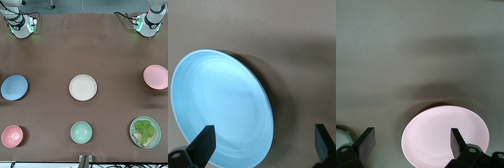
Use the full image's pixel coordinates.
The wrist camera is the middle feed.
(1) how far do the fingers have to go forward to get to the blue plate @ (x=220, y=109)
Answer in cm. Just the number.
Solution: 12.5
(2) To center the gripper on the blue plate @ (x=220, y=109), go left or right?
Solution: left
